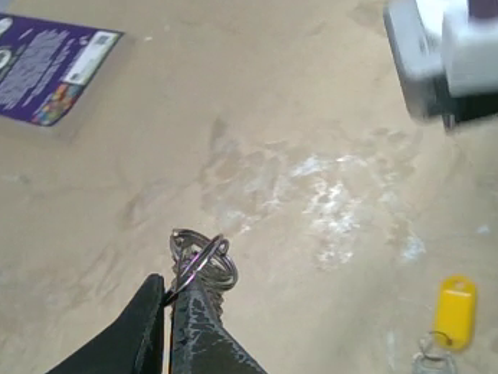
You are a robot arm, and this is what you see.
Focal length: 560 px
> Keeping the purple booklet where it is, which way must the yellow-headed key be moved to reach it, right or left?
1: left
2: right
1: left
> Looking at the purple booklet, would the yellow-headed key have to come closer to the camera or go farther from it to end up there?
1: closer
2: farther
2: farther
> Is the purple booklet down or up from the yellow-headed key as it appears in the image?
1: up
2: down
1: up
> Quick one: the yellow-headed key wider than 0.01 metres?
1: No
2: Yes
2: Yes
